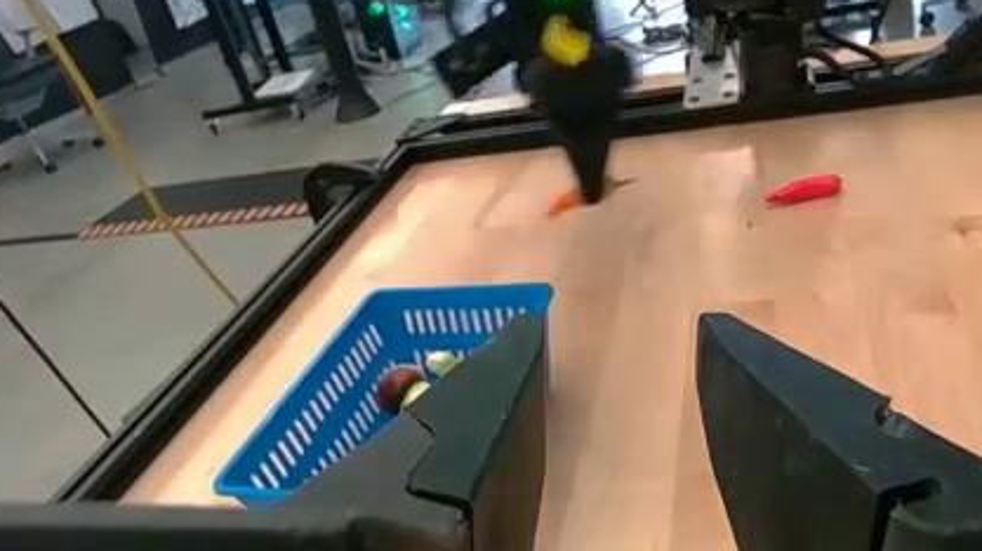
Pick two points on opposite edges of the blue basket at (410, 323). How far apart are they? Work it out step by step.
True span ≈ 15.6 cm
Opposite edges: (221, 471), (485, 285)
Span in the image = √((485 - 221)² + (471 - 285)²) = 323 px
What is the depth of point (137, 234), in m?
3.17
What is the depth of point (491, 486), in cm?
6.4
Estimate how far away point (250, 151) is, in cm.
374.1
